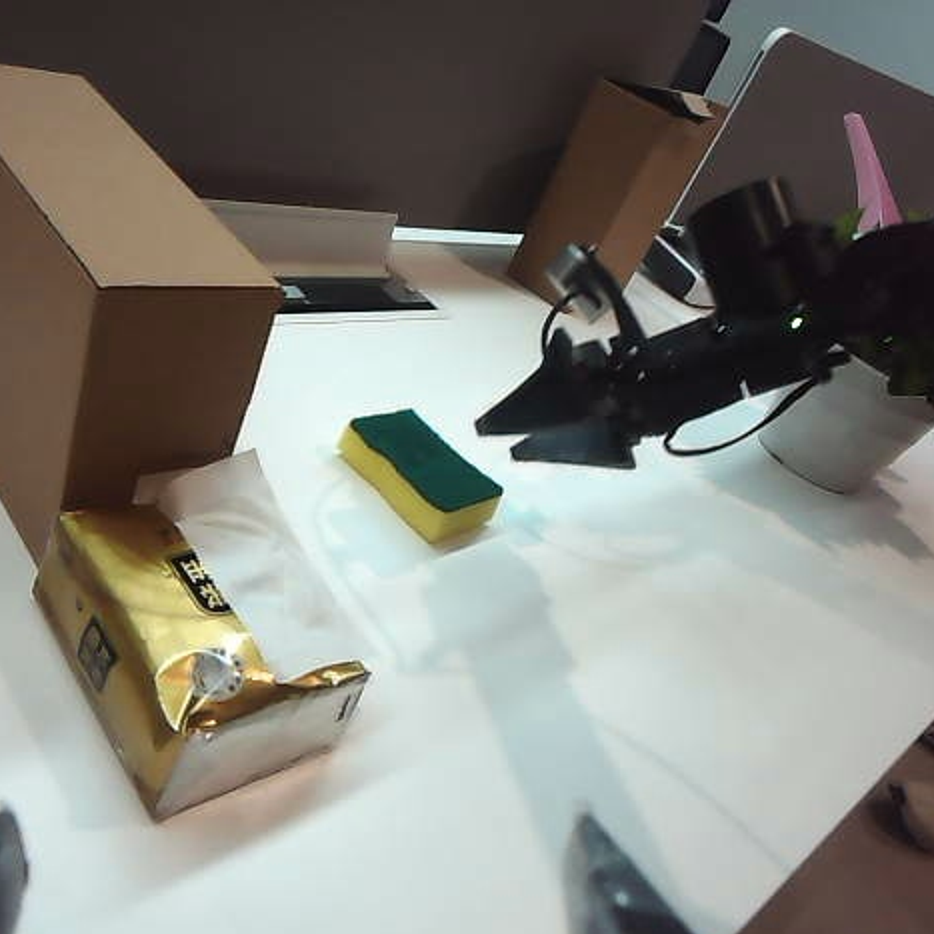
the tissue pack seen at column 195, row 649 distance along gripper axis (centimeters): 23
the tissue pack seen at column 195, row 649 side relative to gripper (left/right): left
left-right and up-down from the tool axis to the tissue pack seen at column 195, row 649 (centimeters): 7 left, 17 down
